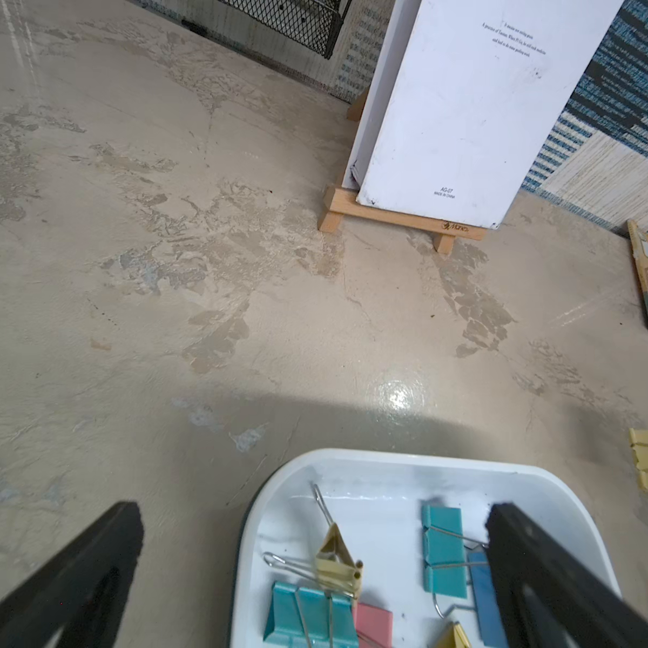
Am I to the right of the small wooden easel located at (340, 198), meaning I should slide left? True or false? false
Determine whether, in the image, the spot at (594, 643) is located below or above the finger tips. below
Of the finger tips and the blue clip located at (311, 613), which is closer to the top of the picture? the finger tips
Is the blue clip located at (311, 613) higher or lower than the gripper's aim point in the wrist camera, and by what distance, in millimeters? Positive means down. +144
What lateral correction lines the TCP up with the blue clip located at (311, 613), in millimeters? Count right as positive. -3
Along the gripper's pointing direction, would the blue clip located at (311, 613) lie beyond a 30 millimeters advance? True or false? true
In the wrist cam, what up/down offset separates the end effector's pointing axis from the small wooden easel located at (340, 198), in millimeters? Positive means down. -26
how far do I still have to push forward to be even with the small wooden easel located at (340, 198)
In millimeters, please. 282
